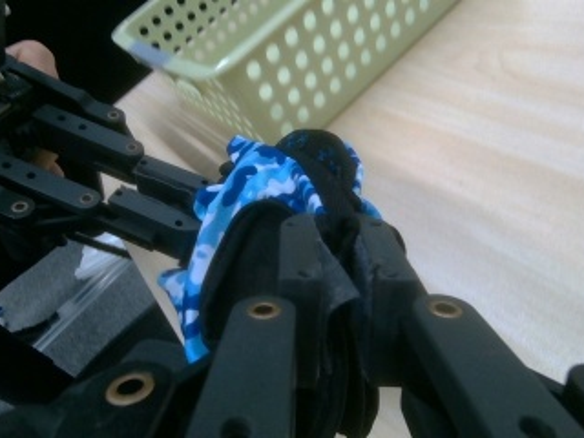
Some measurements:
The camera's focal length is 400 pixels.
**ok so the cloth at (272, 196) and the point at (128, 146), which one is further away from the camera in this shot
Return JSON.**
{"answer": "point at (128, 146)"}

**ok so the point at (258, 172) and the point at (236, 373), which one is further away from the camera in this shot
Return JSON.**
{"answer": "point at (258, 172)"}

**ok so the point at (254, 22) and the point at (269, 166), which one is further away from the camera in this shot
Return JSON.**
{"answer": "point at (254, 22)"}

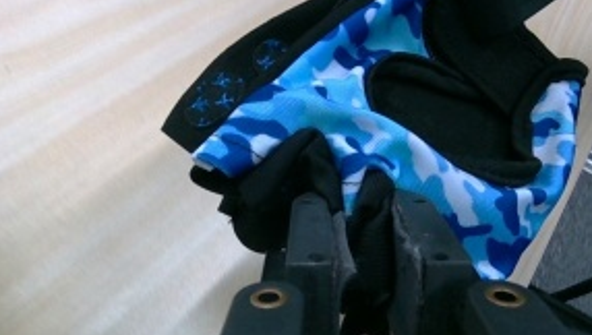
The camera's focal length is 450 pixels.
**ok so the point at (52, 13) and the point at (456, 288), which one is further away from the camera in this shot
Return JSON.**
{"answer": "point at (52, 13)"}

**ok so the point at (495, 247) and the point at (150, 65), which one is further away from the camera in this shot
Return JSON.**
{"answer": "point at (150, 65)"}

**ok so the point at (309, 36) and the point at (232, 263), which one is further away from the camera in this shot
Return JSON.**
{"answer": "point at (232, 263)"}

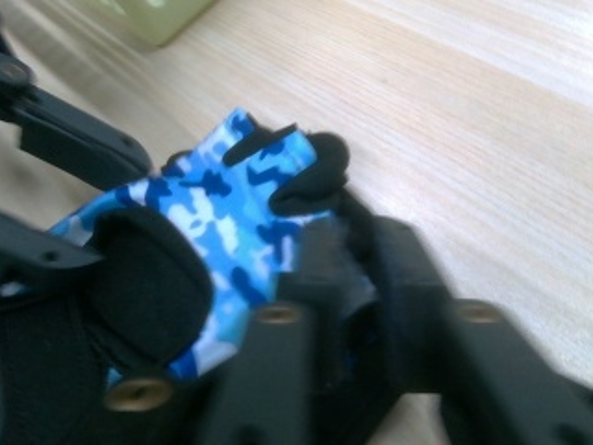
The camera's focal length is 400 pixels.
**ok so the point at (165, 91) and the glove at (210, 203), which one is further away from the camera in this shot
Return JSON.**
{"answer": "point at (165, 91)"}

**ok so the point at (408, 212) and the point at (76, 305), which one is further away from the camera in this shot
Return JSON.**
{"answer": "point at (408, 212)"}

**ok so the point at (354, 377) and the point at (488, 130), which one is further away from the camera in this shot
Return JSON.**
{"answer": "point at (488, 130)"}

